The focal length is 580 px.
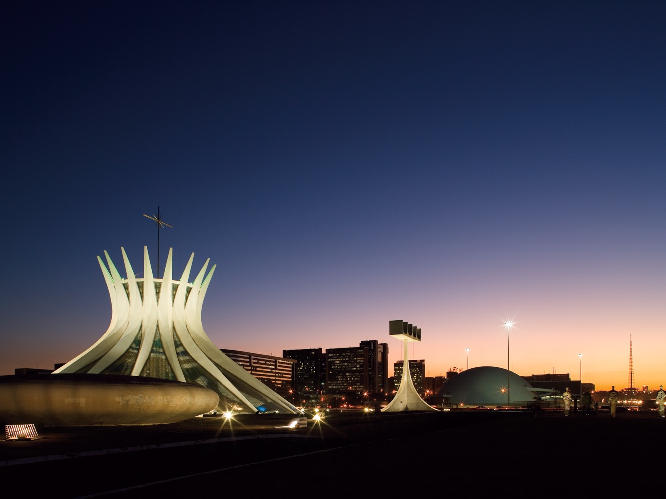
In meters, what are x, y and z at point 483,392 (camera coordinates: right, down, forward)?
(19.46, 18.51, 75.93)

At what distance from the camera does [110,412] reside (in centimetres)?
1777

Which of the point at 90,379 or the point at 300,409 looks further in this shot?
the point at 300,409

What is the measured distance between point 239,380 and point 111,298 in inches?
344

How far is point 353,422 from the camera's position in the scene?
20145mm

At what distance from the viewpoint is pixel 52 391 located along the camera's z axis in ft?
55.3

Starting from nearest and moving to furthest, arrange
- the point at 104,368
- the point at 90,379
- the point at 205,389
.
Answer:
the point at 90,379 < the point at 205,389 < the point at 104,368

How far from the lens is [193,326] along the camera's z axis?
33183mm

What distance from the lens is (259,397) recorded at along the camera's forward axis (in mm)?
30239

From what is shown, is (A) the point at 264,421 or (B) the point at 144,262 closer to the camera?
(A) the point at 264,421

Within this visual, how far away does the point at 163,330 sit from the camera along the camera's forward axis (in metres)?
31.4

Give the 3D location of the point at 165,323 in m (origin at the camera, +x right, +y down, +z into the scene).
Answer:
(-9.15, 4.04, 31.80)

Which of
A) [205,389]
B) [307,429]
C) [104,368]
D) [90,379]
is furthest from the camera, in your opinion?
[104,368]

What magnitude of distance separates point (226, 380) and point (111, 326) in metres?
7.87

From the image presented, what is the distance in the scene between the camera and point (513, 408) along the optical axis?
5937 centimetres

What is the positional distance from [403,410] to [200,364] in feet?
57.7

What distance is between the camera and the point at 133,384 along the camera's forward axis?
18309 mm

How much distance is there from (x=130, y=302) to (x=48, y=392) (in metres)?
15.8

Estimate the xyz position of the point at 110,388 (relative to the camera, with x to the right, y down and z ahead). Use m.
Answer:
(-6.81, 4.25, 17.70)

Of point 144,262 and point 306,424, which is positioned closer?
point 306,424

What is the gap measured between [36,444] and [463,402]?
70.3 metres

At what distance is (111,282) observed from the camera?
3274cm

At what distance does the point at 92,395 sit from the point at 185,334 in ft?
47.7
